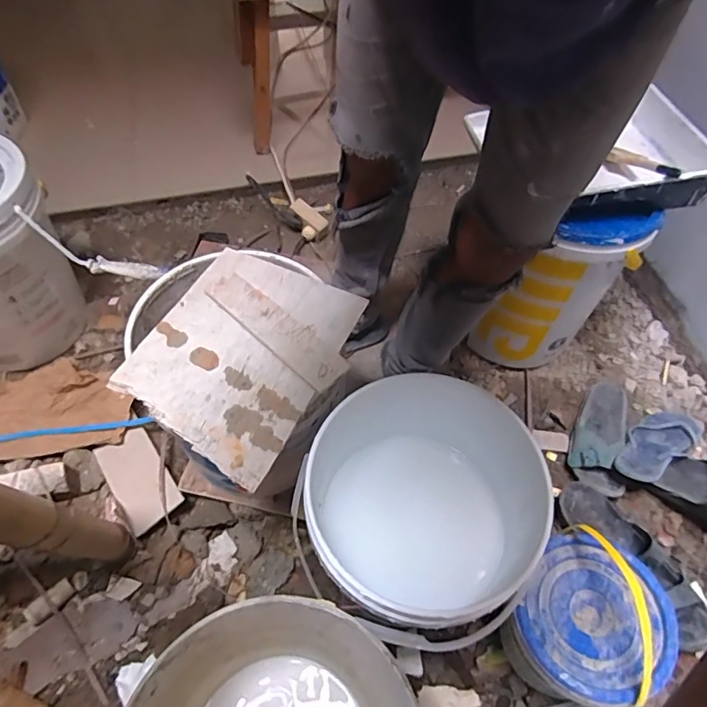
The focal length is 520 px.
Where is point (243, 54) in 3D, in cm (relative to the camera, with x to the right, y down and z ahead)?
(-26.3, -71.1, 122.8)

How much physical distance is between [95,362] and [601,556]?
1.018 m

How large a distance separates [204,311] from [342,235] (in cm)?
30.1

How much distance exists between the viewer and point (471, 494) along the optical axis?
901mm

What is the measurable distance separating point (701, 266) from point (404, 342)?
0.722 m

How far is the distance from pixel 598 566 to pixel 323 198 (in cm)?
107.6

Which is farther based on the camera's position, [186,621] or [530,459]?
[186,621]

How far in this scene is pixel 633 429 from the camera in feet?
3.373

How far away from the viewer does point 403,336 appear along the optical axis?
0.880 m

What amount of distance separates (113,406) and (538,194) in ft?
2.778

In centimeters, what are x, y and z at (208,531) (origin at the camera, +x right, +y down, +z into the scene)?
(-26.5, 32.5, 94.1)

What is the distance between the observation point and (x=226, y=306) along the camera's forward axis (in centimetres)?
72.0

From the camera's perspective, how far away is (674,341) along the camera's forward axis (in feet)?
3.804

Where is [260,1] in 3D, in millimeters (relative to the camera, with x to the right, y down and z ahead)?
(-203, -774, 1131)

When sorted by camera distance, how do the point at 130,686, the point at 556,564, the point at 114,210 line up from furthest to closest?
the point at 114,210 → the point at 130,686 → the point at 556,564

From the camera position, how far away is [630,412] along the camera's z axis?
1076 millimetres

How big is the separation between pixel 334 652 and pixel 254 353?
15.88 inches

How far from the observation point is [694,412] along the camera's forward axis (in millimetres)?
1086

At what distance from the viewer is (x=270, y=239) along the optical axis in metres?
1.323

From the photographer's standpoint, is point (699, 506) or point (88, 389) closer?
point (699, 506)

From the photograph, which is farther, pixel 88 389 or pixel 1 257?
pixel 88 389

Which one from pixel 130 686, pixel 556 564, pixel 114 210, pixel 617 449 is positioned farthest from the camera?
pixel 114 210

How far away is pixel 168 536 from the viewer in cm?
92.6
